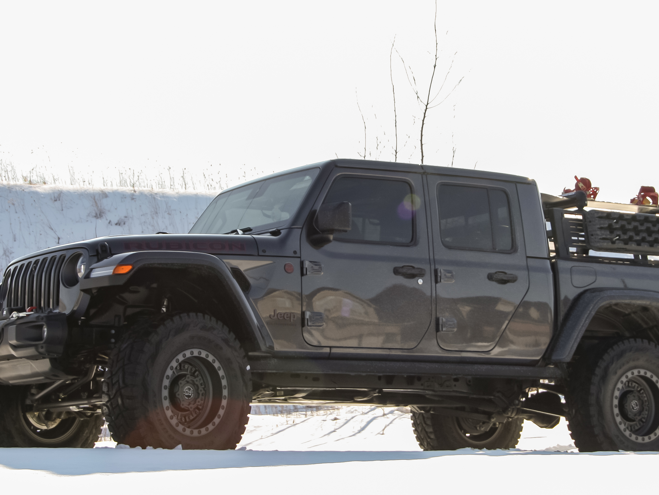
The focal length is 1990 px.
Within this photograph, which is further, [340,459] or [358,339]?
[358,339]

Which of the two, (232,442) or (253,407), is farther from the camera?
(253,407)

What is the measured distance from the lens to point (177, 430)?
1075cm

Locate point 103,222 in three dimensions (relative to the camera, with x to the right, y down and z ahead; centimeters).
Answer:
(-542, -59, 4780)

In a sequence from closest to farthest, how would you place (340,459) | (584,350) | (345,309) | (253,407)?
(340,459) < (345,309) < (584,350) < (253,407)

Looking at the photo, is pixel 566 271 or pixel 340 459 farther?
pixel 566 271

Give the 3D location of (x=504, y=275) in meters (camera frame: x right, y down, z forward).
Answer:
(1.20, 0.19, 13.63)

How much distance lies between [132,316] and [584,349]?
4197mm

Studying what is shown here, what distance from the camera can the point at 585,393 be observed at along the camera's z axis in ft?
46.1

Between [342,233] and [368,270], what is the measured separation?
0.29 metres

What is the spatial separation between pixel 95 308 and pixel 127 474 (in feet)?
11.4

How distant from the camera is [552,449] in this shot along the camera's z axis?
16.7 meters

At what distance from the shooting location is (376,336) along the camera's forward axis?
12.6 meters

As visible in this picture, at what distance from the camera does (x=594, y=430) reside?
1386 cm

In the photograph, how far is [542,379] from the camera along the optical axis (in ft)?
46.5

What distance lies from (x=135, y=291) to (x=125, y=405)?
1325 mm

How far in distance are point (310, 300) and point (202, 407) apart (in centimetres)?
133

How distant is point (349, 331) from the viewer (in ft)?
40.6

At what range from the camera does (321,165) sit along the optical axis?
508 inches

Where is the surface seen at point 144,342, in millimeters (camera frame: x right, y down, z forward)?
(-997, 509, 10703)

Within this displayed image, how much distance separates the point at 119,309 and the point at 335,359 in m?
1.52

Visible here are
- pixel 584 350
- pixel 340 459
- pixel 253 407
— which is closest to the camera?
pixel 340 459

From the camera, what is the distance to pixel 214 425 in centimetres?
1102
